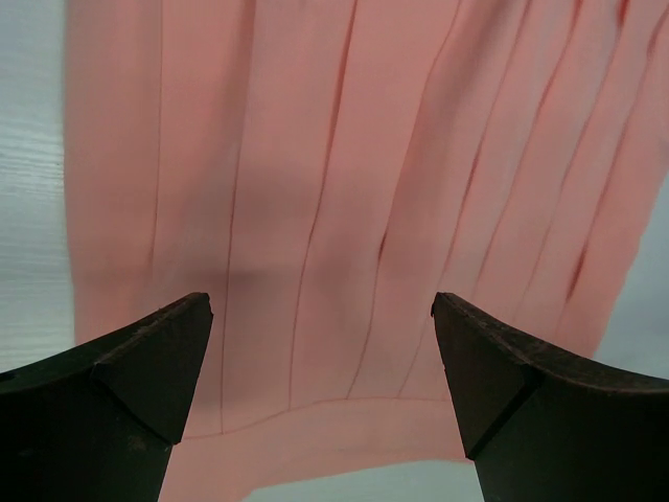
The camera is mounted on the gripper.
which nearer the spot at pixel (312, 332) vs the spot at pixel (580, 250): the spot at pixel (312, 332)
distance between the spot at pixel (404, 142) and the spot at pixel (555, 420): 8.1 in
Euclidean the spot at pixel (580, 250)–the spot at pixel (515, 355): 10.8 in
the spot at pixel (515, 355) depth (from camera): 3.4 in
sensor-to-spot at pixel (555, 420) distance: 2.7 in
